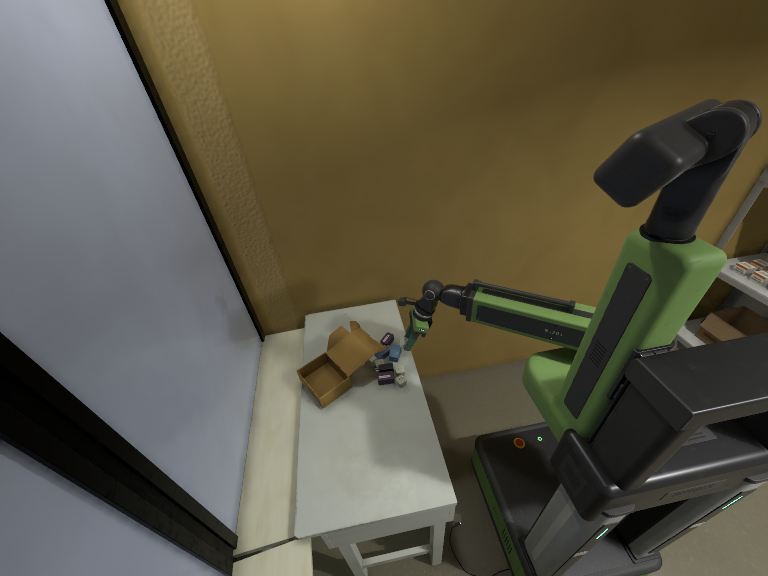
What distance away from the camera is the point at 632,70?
1.163 metres

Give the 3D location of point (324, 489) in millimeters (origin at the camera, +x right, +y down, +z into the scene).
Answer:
(-174, 589, 926)

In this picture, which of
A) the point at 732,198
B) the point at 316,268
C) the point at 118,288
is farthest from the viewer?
the point at 732,198

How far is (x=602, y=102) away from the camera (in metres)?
1.214

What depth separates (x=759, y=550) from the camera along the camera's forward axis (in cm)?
129.2

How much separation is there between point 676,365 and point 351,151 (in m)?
1.087

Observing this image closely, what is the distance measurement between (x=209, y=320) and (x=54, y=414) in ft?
1.783

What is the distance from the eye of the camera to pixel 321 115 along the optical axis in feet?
3.563

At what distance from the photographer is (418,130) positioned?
1.166 meters

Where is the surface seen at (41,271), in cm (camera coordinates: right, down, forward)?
(-50.1, -2.4, 46.4)

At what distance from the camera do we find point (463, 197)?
53.33 inches

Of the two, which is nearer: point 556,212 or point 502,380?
point 556,212

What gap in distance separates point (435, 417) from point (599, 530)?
115.5 cm

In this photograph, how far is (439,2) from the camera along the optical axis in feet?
3.149

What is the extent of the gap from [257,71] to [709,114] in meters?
1.087

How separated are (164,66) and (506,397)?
2.131 m

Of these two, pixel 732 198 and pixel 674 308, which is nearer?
pixel 674 308

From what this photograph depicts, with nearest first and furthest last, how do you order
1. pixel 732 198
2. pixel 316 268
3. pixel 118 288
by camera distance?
pixel 118 288 → pixel 316 268 → pixel 732 198

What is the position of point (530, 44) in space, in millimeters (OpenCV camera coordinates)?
(491, -816, 1063)

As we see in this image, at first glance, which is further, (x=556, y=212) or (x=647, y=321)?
(x=556, y=212)

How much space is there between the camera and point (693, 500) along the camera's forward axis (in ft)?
2.781

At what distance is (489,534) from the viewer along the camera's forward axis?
1404 millimetres

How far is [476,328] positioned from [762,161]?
5.054 feet
